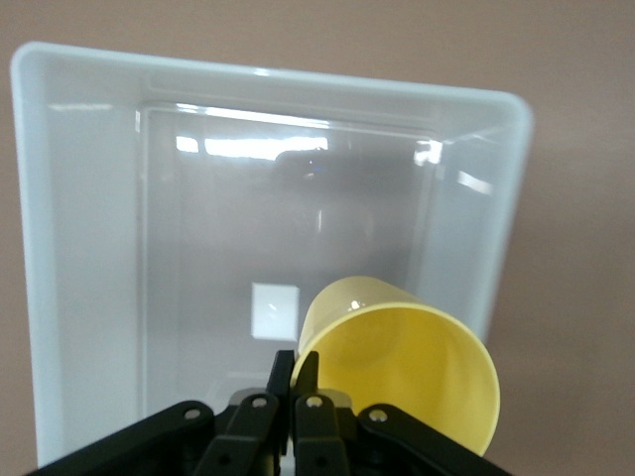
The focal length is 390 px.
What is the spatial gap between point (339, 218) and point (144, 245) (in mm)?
153

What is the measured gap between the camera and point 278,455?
120 mm

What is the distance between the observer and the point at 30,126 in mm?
184

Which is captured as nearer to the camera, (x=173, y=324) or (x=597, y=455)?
(x=173, y=324)

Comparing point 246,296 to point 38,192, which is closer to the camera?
point 38,192

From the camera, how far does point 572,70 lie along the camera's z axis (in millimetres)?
268

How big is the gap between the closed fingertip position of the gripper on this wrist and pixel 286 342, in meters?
0.150

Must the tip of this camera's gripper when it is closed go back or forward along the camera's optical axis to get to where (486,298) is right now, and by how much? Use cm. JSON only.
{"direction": "forward", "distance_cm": 3.8}

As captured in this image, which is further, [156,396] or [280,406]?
[156,396]

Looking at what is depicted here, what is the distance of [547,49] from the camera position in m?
0.266

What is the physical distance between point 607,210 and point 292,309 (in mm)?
252

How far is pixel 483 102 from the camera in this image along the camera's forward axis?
0.597 ft

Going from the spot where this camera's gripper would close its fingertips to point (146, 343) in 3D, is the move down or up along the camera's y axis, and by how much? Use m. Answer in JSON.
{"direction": "down", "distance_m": 0.021}

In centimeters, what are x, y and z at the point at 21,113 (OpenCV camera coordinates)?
(-14.0, -6.0, 17.9)

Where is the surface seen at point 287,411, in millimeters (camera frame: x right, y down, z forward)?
(-11, 58, 131)

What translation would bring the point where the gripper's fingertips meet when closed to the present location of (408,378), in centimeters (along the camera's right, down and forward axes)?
(5.7, 1.1, 4.1)

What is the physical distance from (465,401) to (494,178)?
0.362 feet

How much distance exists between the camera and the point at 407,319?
213 millimetres

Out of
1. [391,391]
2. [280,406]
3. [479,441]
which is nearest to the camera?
[280,406]

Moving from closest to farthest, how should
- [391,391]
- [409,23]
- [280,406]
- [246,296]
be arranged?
1. [280,406]
2. [391,391]
3. [409,23]
4. [246,296]

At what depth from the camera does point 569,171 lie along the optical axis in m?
0.282

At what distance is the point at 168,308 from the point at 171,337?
25 millimetres

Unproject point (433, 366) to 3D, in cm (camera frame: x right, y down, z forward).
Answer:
(5.6, 6.2, 19.0)

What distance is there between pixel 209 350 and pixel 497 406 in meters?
0.236

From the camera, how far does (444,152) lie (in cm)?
28.1

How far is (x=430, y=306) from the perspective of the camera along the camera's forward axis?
5.33 inches

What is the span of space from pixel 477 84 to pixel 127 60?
22.4cm
